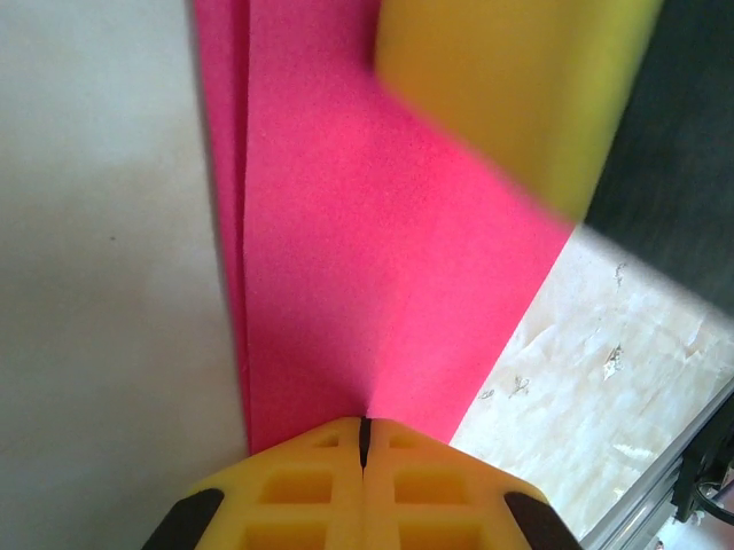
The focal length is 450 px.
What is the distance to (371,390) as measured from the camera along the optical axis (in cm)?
9.1

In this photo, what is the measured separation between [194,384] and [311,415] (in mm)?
24

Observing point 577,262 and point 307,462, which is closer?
point 307,462

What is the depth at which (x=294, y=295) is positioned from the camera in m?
0.073

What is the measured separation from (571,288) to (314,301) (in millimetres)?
91

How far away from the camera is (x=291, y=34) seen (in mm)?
60

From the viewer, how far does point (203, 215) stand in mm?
63

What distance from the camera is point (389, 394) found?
95 mm

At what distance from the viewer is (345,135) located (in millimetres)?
70

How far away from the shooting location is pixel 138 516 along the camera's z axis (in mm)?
70

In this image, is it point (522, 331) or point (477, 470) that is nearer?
point (477, 470)

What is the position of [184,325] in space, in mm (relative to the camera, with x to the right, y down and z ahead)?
(-26, 7, 66)

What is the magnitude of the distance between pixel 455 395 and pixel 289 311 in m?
0.057

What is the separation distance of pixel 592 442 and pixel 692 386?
121 millimetres

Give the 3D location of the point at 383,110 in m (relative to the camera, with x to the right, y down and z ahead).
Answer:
(0.004, -0.027, 0.072)

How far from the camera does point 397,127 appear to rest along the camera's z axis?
7.5 cm

